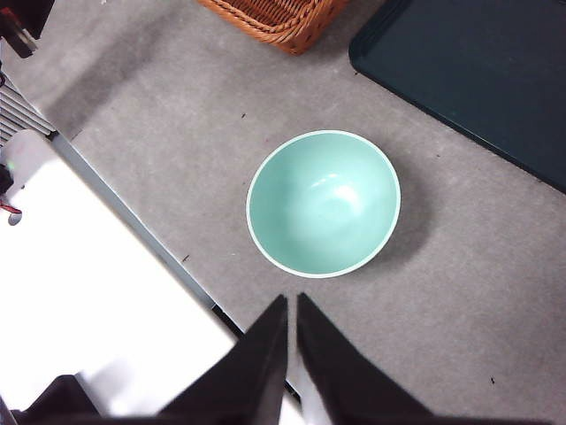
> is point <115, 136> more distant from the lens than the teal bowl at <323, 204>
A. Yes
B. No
A. Yes
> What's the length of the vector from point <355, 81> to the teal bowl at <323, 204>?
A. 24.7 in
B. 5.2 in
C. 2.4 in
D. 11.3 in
B. 5.2 in
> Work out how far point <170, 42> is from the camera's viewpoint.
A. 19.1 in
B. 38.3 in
A. 19.1 in
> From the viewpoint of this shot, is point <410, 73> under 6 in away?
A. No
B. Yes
A. No
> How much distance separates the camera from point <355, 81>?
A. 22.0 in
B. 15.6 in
B. 15.6 in
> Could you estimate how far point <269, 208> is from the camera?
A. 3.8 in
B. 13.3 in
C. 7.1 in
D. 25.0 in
B. 13.3 in
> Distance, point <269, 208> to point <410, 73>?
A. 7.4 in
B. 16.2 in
A. 7.4 in
